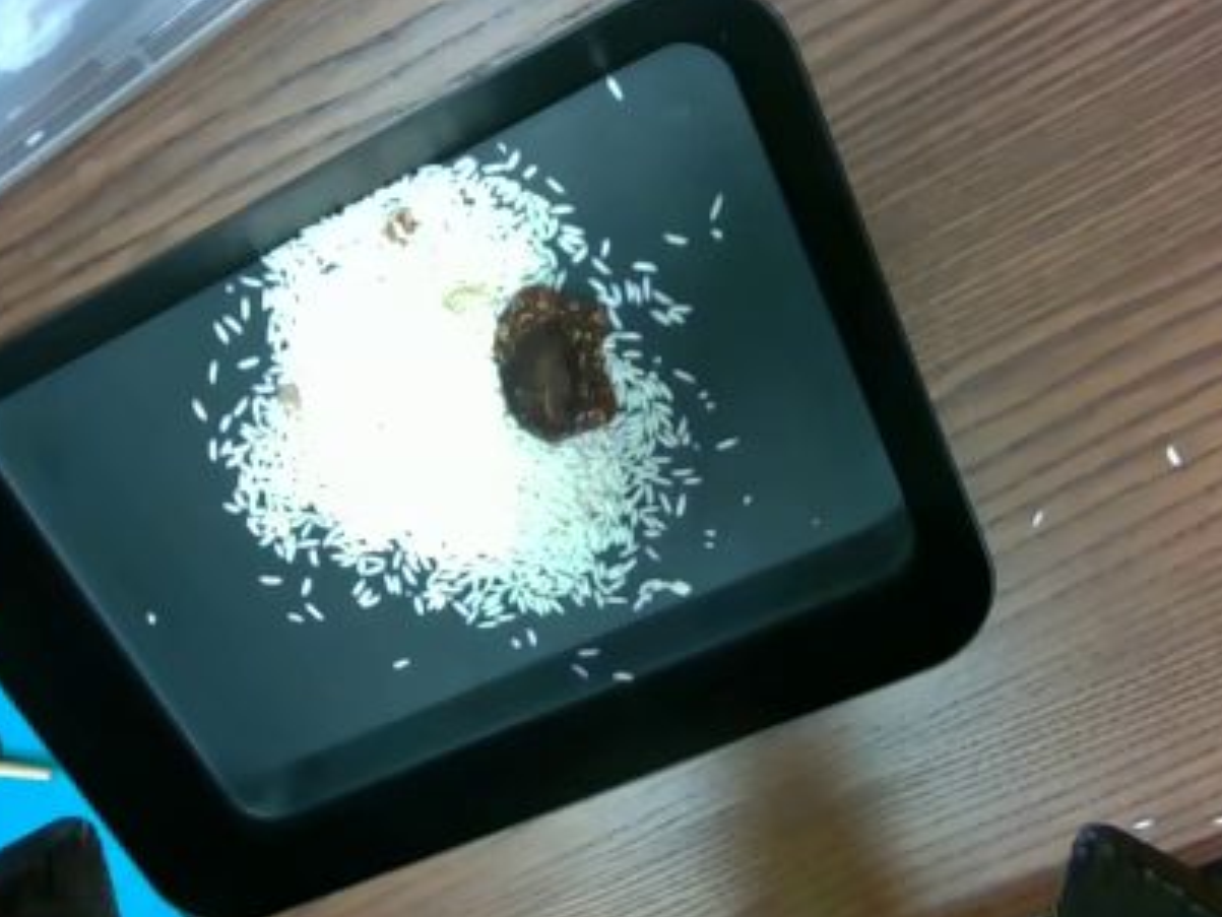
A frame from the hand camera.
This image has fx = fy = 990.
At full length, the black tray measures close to 27.9 centimetres.
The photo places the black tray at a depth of 34.6 centimetres.
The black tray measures 19.8 centimetres across.
